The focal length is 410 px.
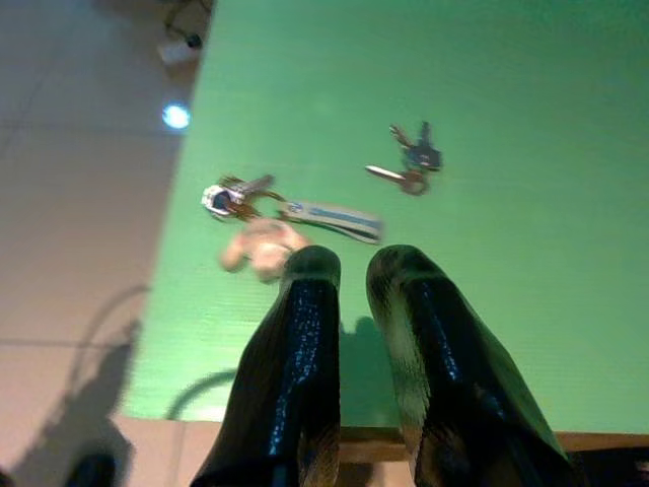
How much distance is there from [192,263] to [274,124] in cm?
9.8

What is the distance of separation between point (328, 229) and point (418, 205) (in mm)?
53

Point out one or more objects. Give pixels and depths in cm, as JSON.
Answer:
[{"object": "tan fob", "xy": [268, 248], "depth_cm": 19.6}]

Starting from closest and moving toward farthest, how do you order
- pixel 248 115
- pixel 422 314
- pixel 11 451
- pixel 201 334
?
pixel 422 314 < pixel 201 334 < pixel 248 115 < pixel 11 451

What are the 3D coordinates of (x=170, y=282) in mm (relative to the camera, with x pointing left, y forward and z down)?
(74, 197, 20)

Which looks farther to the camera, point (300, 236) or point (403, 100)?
point (403, 100)

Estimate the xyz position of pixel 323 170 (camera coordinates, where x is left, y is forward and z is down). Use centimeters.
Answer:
(0.1, 23.3, -4.0)

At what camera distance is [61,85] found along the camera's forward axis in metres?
0.888

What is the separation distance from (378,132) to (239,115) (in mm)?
85

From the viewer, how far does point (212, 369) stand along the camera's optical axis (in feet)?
0.607

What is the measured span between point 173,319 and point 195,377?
2.9 cm

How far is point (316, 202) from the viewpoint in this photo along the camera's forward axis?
22.0cm

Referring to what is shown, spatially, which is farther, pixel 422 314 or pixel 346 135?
pixel 346 135

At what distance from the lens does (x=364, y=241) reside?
214 millimetres

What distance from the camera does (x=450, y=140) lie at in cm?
25.1

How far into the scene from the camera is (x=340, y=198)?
0.739 feet

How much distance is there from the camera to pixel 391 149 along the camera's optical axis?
24.5 centimetres

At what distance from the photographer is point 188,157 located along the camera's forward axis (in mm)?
226
